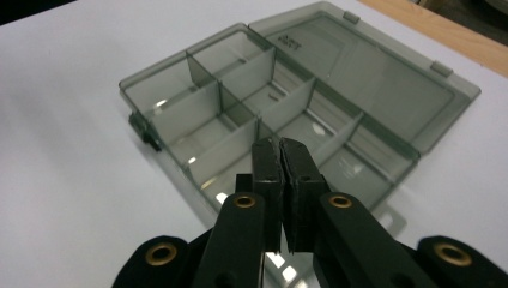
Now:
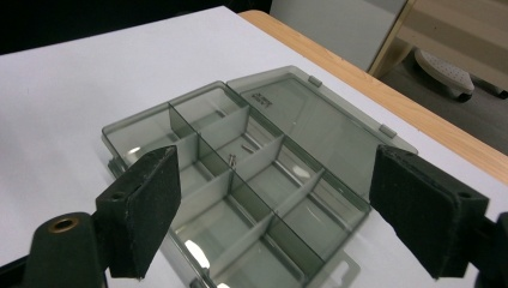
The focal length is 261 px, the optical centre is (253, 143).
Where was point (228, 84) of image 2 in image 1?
[250, 27]
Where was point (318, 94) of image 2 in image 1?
[355, 32]
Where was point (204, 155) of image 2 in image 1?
[228, 106]
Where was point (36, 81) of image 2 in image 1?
[57, 41]
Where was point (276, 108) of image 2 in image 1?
[306, 50]
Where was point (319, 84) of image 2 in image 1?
[356, 20]
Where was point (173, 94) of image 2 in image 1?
[192, 44]
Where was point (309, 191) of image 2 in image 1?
[346, 140]
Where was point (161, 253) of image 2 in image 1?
[189, 207]
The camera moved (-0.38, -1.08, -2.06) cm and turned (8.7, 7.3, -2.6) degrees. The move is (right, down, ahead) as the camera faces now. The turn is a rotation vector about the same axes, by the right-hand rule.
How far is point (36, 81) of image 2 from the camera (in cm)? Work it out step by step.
Match in image 1: (57, 41)
Lens distortion: small
With the camera's turn undone = (57, 41) rotated by (-8.7, -7.3, 2.6) degrees = (16, 66)
Disparity in x = 16 - 36 = -20 px
Pixels from centre = 16 - 253 = -237 px
Depth = (focal length * move right - pixels from centre * move ahead) / disparity = (261 * (-0.38) - (-237) * (-2.06)) / (-20) = (-99.18 - 488.22) / (-20) = -587.4 / (-20) = 29.4 cm
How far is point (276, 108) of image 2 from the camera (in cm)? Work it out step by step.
Match in image 1: (306, 50)
Lens distortion: small
With the camera's turn undone = (306, 50) rotated by (-8.7, -7.3, 2.6) degrees = (274, 96)
Disparity in y = 96 - 108 = -12 px
Pixels from centre = 96 - 143 = -47 px
Depth = (focal length * move down - pixels from centre * move ahead) / disparity = (261 * (-1.08) - (-47) * (-2.06)) / (-12) = (-281.88 - 96.82) / (-12) = -378.7 / (-12) = 31.6 cm
